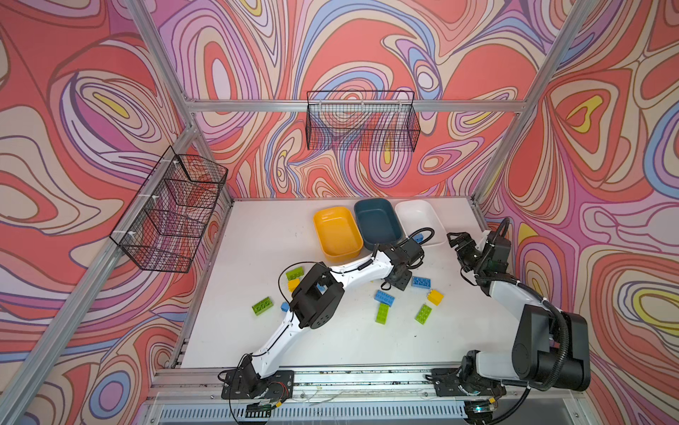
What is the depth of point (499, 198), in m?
1.12
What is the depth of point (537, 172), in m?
0.90
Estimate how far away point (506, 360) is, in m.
0.53
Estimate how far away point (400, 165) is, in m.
1.17
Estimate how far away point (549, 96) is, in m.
0.85
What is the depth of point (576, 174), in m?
0.74
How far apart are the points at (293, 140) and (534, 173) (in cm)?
89.9
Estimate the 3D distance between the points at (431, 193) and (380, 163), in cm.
32.8
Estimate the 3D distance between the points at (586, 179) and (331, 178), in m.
0.88
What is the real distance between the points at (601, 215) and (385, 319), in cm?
65.2
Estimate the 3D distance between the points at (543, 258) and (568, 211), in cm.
17.3
